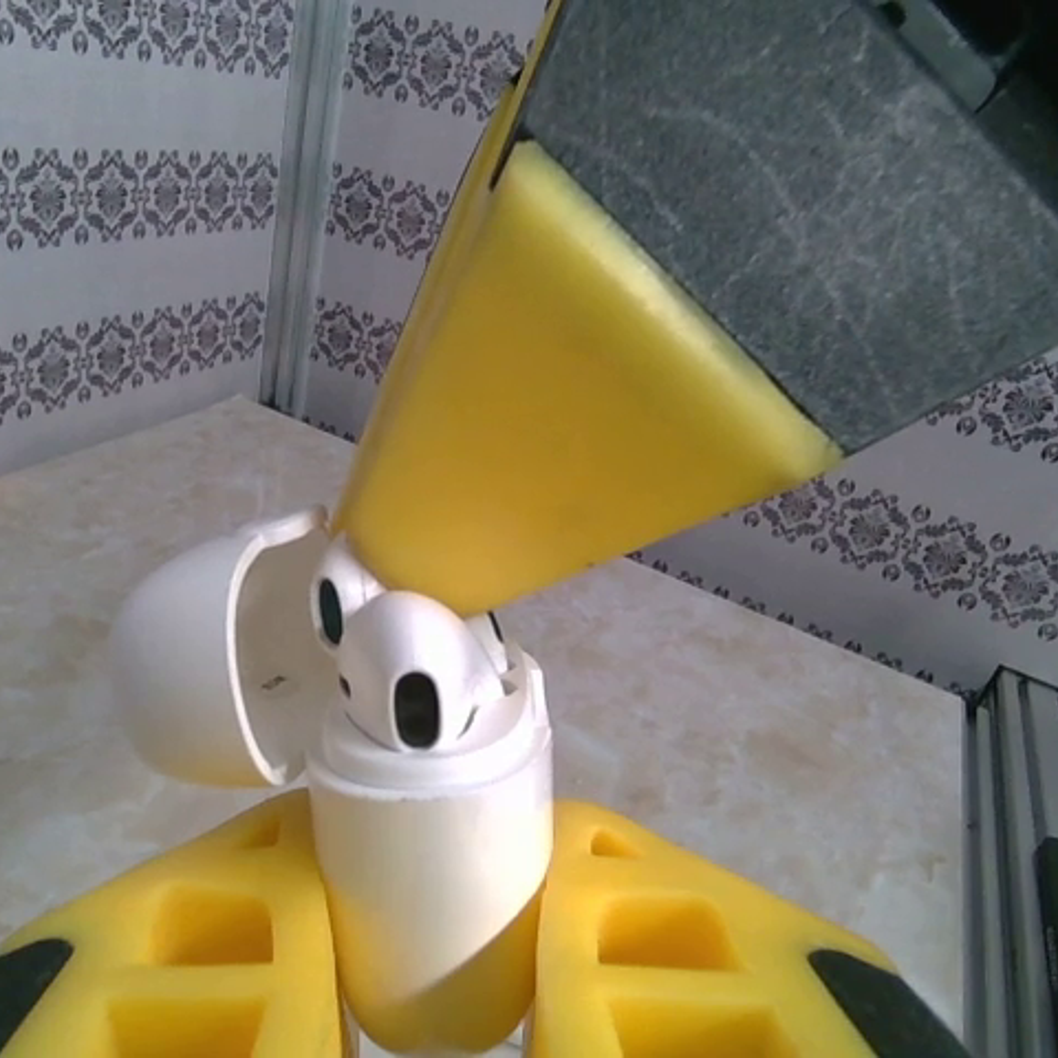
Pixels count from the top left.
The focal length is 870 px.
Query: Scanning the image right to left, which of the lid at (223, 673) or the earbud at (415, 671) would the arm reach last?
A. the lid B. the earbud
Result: A.
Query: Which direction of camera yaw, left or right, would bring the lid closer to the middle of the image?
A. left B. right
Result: A.
